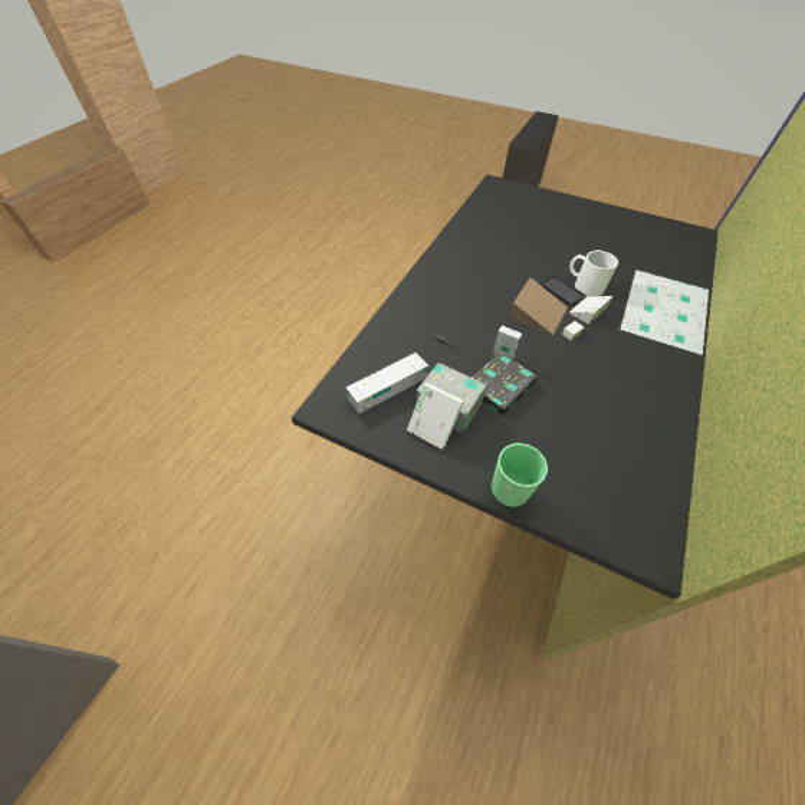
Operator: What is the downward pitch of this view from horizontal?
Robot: 54°
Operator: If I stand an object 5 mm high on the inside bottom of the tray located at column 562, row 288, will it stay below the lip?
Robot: Yep
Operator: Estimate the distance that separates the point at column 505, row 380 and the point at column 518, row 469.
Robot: 237 mm
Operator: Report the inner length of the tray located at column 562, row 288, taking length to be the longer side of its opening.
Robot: 115 mm
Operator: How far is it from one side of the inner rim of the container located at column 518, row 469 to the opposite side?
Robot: 85 mm
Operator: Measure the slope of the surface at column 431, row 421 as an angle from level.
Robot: 55°
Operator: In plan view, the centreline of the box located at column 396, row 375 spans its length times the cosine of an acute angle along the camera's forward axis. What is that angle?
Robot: 55°
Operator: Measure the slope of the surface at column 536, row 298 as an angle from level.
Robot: 23°
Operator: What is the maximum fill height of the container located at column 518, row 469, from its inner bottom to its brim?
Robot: 101 mm
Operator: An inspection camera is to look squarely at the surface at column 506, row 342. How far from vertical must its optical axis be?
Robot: 89°
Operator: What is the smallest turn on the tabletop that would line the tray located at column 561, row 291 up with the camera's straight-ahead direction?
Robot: 38°
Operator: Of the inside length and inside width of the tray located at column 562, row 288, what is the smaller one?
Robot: 62 mm
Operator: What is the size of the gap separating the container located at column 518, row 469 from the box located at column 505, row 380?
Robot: 143 mm
